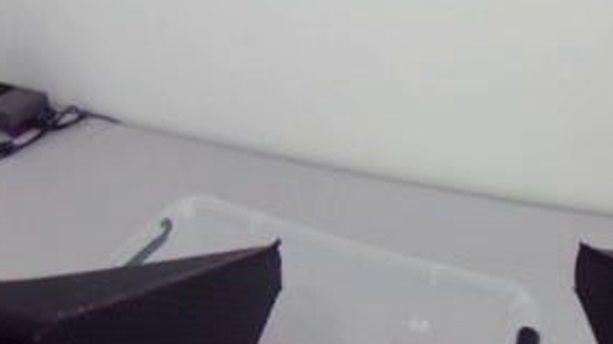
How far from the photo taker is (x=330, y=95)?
2.358ft

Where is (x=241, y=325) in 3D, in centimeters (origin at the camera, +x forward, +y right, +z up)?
(10.3, -1.5, -3.3)

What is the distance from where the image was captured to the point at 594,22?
19.87 inches

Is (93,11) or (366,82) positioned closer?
(366,82)

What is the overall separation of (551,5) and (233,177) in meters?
0.52

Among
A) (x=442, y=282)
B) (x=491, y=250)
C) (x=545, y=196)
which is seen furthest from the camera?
(x=545, y=196)

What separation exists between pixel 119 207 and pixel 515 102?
58.5cm

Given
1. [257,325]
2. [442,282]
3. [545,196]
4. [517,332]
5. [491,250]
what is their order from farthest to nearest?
1. [545,196]
2. [491,250]
3. [442,282]
4. [517,332]
5. [257,325]

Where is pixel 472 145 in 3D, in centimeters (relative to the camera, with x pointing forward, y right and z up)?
(65.8, 23.1, 3.7)

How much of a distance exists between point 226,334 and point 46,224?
68.4 centimetres

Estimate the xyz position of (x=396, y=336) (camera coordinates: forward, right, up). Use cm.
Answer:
(35.1, 6.3, -12.5)

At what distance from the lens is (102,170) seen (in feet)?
2.58

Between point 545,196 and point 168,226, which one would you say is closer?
point 168,226

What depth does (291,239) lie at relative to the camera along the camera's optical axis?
1.185 feet

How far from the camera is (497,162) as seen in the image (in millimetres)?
654

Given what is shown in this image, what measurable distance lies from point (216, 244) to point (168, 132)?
0.56m

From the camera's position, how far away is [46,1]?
91.0 cm

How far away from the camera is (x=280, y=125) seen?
78.3 cm

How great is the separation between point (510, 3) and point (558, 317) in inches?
15.15

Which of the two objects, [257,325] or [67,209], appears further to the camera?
[67,209]

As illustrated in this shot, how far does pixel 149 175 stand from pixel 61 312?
2.458 feet

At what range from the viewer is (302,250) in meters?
0.36

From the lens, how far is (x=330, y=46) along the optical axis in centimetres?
68.0
